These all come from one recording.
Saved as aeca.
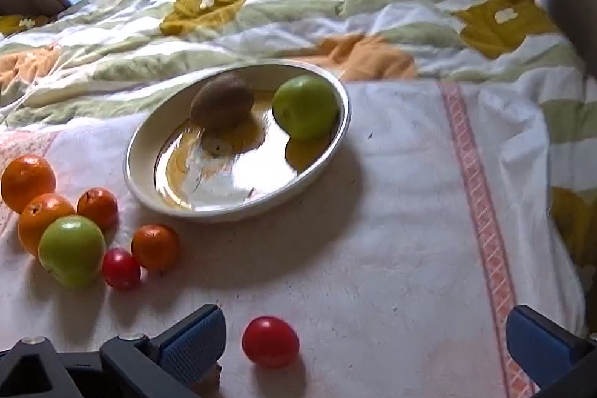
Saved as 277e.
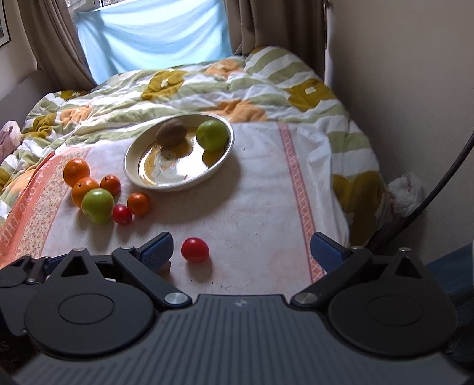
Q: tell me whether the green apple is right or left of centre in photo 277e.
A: left
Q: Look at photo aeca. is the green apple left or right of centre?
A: left
